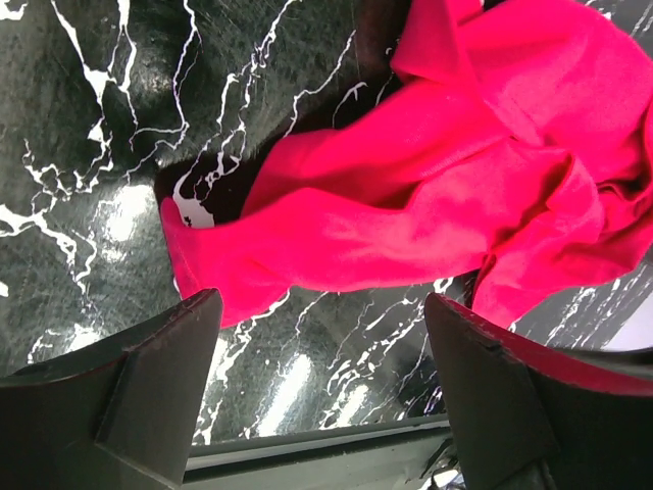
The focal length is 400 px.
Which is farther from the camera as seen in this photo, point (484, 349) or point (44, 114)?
point (44, 114)

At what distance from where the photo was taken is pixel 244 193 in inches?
8.01

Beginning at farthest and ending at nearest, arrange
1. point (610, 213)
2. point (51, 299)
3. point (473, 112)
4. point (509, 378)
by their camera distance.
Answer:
point (610, 213), point (473, 112), point (51, 299), point (509, 378)

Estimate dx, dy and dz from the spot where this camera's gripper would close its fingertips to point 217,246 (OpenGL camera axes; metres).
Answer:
(-0.047, 0.020, -0.027)

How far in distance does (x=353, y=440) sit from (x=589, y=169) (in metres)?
0.338

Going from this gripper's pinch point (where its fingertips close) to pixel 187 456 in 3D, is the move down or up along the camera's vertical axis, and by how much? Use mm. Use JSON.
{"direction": "down", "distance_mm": 42}

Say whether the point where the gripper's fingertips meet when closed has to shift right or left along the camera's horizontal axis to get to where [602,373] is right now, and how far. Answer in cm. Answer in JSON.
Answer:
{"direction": "right", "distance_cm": 5.6}

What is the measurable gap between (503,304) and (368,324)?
0.177 meters

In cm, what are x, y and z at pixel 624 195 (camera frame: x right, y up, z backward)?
(27.7, 5.0, -36.7)

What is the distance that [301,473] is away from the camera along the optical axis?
387 millimetres

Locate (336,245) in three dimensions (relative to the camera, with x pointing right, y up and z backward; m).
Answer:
(0.004, 0.002, -0.211)

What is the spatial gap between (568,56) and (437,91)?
0.090 m

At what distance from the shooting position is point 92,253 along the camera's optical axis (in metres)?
0.181

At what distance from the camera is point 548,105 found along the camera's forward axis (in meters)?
0.255

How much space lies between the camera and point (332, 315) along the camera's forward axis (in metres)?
0.288

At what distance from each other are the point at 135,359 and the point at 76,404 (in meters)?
0.019

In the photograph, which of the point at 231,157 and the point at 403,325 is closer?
the point at 231,157

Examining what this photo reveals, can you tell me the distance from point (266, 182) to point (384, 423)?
32.6 cm

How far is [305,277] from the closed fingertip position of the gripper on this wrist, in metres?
0.063

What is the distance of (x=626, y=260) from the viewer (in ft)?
1.240

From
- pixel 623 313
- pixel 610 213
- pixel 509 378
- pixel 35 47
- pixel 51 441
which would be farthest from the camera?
pixel 623 313

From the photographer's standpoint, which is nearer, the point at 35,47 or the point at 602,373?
the point at 602,373

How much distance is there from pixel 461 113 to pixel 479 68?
22 mm

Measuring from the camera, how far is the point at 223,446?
30.8cm

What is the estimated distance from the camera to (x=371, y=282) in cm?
25.0

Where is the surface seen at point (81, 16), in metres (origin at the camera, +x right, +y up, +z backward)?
(-0.086, 0.081, -0.137)

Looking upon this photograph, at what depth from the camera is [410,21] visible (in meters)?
0.187
